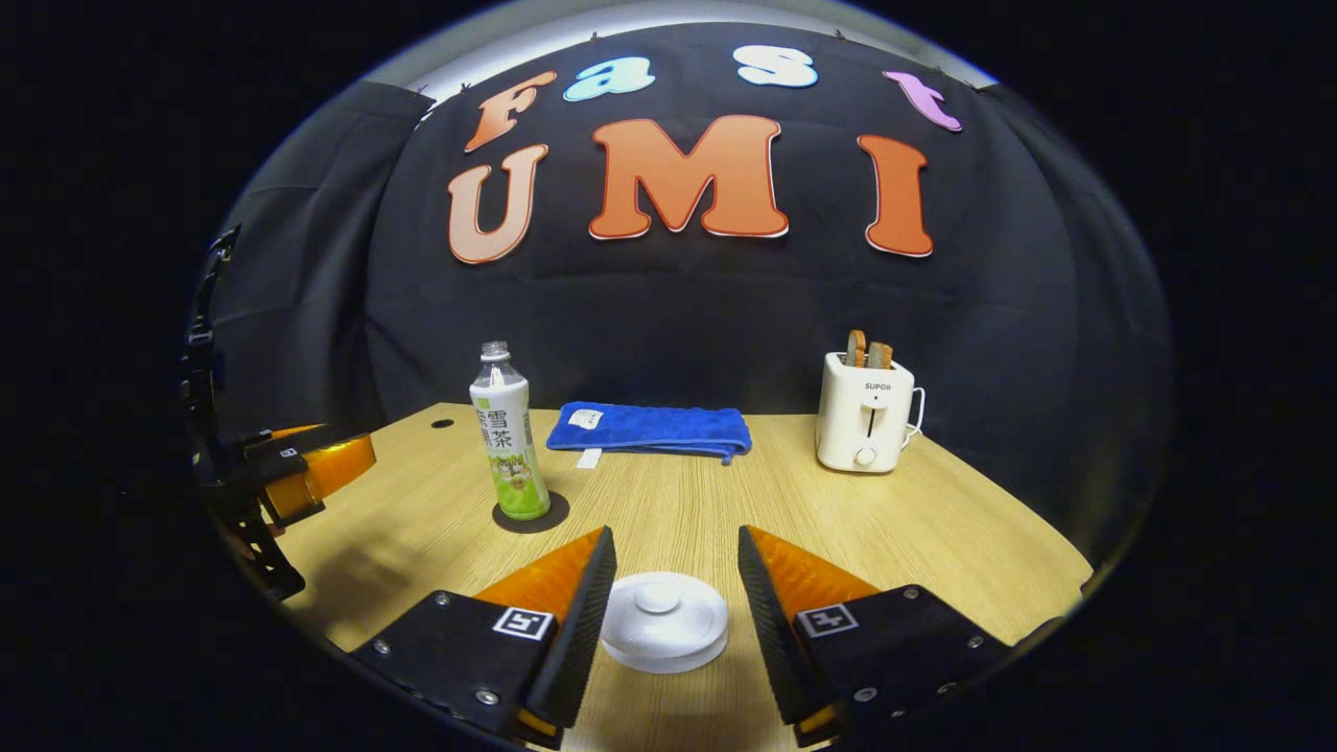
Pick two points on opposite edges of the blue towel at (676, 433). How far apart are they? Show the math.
Real size ≈ 36.6 cm
Opposite edges: (553, 428), (750, 437)
Size in pixels = √((750 - 553)² + (437 - 428)²) = 197 px
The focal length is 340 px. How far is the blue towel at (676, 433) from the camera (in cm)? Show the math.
Distance from the camera = focal length × real size / size in pixels = 340 × 36.6 / 197 = 63.2 cm
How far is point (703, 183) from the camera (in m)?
0.55
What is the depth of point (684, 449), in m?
0.55
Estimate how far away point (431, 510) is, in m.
0.33
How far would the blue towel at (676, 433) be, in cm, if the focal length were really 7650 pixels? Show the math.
Distance from the camera = focal length × real size / size in pixels = 7650 × 36.6 / 197 = 1421.3 cm
